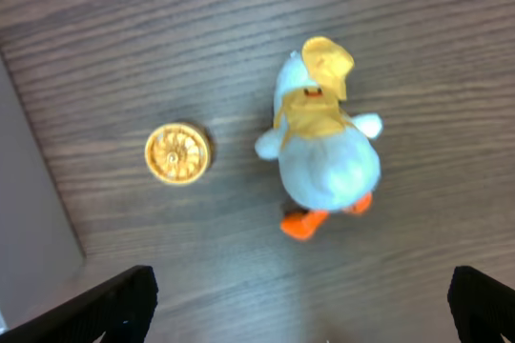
If the photo were mistakenly rotated 180 degrees and then flipped left-to-right, which side of centre would the yellow disc be on, left or right?
Answer: left
To slide the yellow disc away from the centre of the photo, which side of it should you push on, right or left?
Answer: right
